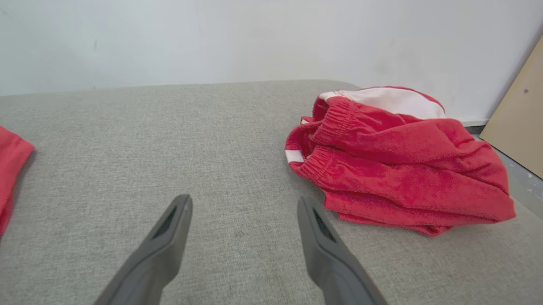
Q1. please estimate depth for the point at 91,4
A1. 48.0 cm

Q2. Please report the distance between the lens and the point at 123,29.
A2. 51.8 cm

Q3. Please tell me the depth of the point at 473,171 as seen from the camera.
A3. 20.0 cm

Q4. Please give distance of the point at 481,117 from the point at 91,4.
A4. 117.2 cm

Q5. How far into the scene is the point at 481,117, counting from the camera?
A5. 97.3 cm

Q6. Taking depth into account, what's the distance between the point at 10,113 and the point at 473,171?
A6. 42.5 cm

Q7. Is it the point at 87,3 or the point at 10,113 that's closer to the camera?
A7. The point at 10,113

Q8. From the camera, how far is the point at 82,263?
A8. 13.9 cm

